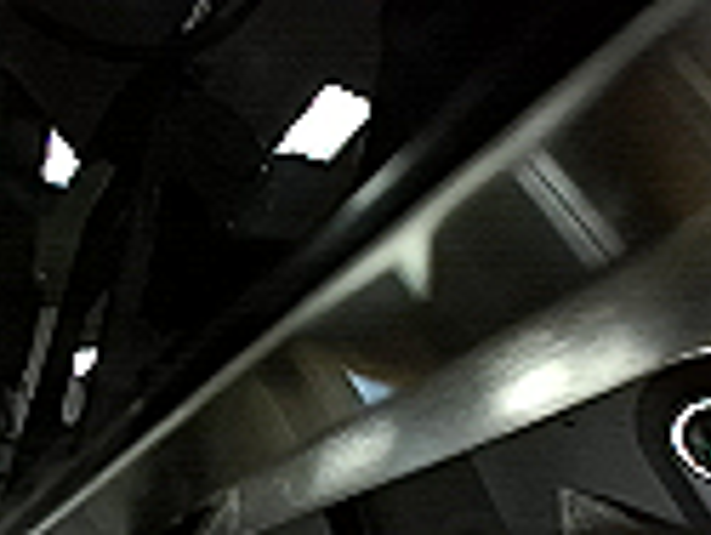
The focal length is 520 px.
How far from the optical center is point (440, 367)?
0.10 metres

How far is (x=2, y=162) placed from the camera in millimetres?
124

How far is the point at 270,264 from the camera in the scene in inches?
4.62

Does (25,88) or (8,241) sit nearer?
(25,88)

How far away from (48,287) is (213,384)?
2.86 inches

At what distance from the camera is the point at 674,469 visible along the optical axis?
0.34 m

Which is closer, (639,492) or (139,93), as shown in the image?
(139,93)

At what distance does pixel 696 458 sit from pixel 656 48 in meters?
0.34

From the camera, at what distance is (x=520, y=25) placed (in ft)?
0.27

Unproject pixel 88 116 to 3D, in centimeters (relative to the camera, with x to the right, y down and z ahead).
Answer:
(-6.5, -3.7, 12.3)

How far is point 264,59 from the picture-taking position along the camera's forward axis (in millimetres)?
102

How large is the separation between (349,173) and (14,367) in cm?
16.5

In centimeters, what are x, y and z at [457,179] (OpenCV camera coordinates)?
(1.8, -1.5, 9.0)

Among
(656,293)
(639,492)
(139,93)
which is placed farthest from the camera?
(639,492)

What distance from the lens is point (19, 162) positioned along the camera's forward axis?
0.414 feet

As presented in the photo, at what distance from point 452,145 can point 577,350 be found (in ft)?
0.15

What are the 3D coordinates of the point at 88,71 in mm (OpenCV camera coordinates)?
(-61, -45, 114)

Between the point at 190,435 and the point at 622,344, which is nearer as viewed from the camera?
the point at 622,344

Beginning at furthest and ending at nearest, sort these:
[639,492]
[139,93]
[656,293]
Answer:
[639,492]
[139,93]
[656,293]

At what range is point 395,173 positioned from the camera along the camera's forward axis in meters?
0.10

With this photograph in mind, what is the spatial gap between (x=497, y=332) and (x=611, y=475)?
1.101 ft

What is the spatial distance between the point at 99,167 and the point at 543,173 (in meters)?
0.11

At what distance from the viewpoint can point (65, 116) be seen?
12.1cm
